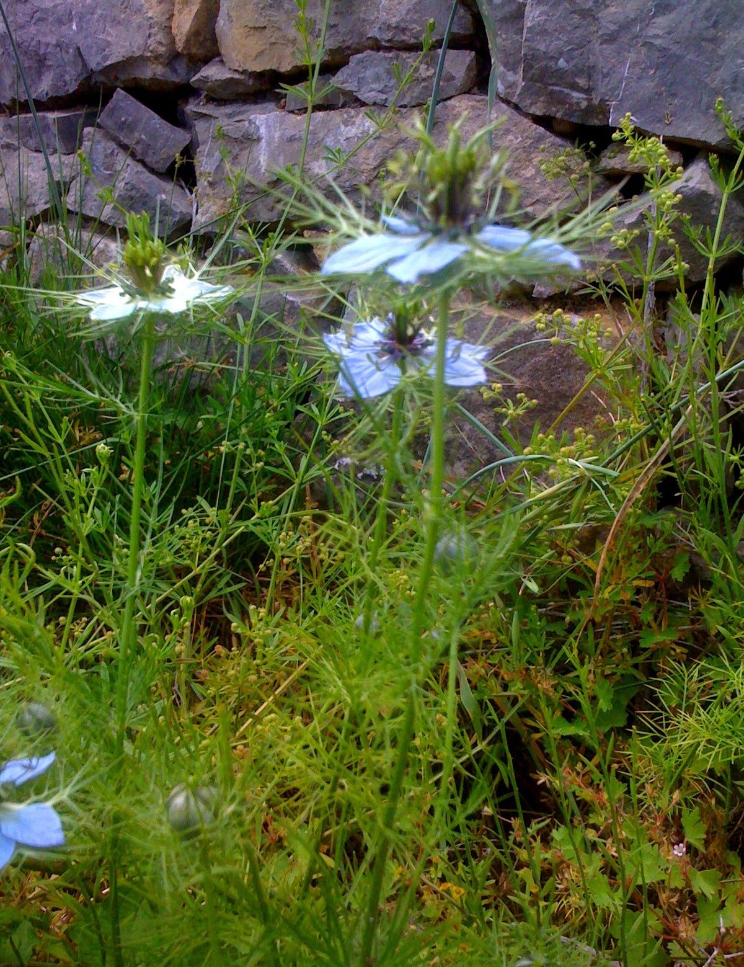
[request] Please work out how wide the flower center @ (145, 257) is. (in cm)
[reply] Something like 1.2 cm.
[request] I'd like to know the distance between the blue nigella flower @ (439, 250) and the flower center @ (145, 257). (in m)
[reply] I'd say 0.107 m.
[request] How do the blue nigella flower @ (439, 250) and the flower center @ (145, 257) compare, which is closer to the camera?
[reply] the blue nigella flower
